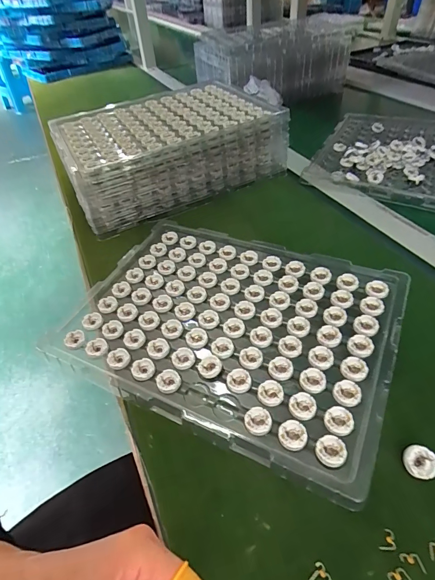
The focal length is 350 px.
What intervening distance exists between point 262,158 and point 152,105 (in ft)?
0.757

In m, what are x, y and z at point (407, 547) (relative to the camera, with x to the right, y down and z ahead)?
(0.131, 0.178, 0.239)

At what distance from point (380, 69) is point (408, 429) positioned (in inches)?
43.01

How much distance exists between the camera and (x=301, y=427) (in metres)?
0.293

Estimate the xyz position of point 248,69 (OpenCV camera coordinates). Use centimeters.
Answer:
(7.5, -52.3, 82.0)

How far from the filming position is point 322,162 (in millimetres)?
612

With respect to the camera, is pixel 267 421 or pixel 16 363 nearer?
pixel 267 421

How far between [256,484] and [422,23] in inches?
66.59

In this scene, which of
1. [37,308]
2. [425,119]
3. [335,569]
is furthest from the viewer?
[37,308]

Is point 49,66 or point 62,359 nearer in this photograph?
point 62,359

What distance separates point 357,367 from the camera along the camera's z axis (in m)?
0.328

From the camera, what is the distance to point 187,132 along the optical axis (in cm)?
53.6

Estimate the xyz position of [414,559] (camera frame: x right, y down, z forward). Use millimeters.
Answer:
(133, 183, 234)

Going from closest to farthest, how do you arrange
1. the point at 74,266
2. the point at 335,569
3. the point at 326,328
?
the point at 335,569 < the point at 326,328 < the point at 74,266

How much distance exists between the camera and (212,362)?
1.130ft

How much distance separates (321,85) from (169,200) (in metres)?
0.665

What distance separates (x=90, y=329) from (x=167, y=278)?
11.1 centimetres

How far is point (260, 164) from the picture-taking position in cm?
58.3

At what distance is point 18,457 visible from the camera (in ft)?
3.422

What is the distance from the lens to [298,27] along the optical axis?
3.680ft

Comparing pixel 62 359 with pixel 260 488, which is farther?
pixel 62 359

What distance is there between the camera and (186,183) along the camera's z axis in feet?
1.776

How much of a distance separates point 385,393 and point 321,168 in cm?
42.5
